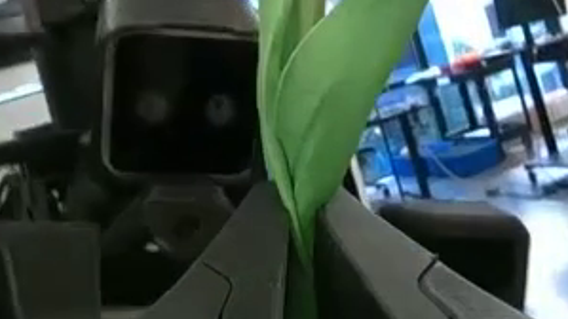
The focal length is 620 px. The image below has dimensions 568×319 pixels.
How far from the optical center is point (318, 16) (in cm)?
10.6

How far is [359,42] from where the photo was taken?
96 millimetres

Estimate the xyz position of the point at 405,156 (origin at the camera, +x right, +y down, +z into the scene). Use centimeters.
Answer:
(98.0, -3.1, 510.1)

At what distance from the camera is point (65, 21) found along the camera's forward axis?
0.208 m

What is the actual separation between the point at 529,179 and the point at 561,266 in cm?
149.8

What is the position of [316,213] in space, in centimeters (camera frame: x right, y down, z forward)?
(0.5, 0.8, 9.6)

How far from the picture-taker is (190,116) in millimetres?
169

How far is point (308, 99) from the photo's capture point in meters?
0.099

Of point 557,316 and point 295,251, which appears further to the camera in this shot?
point 557,316

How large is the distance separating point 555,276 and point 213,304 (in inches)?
129.63

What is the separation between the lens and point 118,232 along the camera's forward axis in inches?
6.37

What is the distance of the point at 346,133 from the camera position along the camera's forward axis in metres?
0.099

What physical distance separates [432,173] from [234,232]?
206.05 inches

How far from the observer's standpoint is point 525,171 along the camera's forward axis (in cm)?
463.4

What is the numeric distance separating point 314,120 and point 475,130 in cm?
539.1

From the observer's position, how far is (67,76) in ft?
0.691

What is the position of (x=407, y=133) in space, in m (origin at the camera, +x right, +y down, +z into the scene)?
(0.994, -0.215, 5.078)

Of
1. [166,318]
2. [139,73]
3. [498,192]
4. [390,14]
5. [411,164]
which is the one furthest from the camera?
[411,164]

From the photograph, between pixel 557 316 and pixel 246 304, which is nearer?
pixel 246 304

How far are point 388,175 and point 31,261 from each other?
5079 millimetres

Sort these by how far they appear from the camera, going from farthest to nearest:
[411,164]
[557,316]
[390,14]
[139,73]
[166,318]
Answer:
[411,164], [557,316], [139,73], [390,14], [166,318]

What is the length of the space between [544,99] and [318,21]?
16.063 ft

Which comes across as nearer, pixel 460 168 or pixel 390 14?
pixel 390 14
